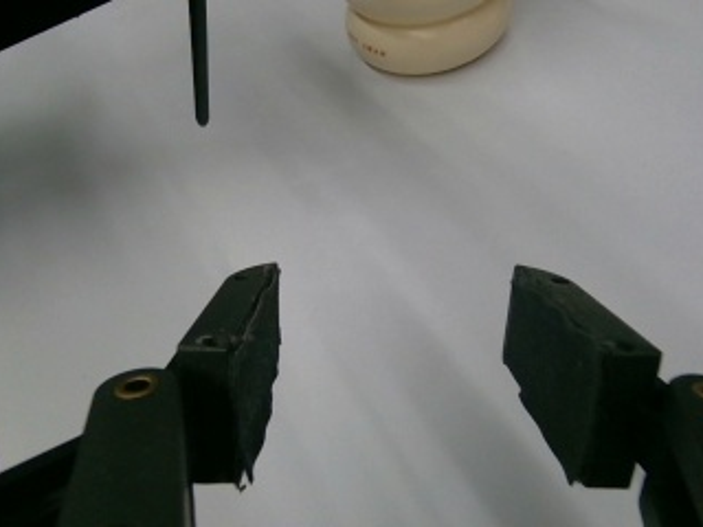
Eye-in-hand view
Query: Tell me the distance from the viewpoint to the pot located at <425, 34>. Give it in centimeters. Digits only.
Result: 26.7
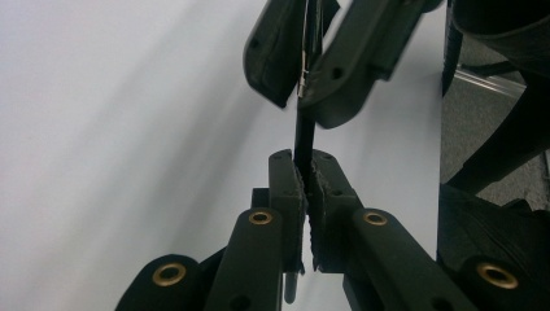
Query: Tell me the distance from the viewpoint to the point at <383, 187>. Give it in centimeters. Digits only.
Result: 21.7
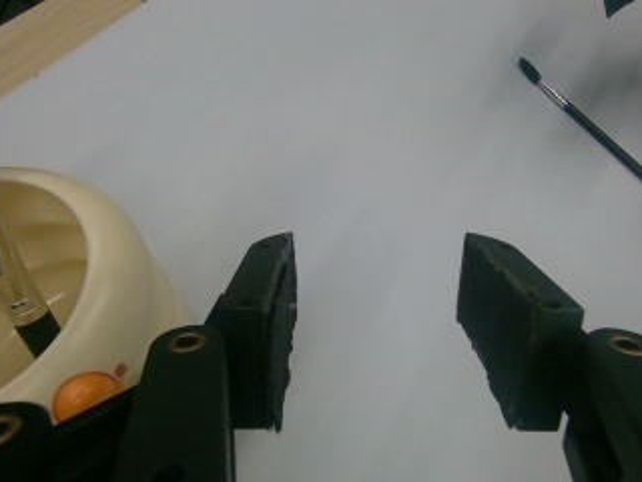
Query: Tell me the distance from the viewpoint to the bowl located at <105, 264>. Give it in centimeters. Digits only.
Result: 13.7
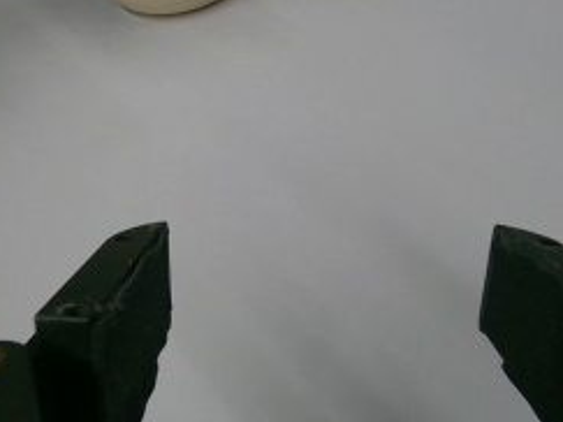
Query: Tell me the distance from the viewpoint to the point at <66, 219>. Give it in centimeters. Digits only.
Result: 23.7
